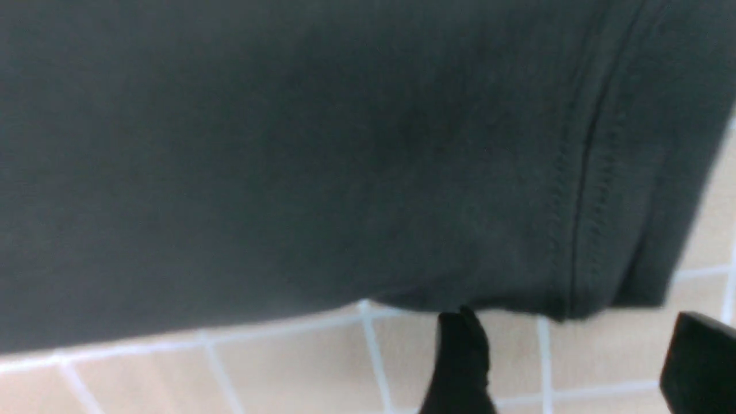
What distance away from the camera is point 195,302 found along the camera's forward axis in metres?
0.144

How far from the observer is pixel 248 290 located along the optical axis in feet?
0.465
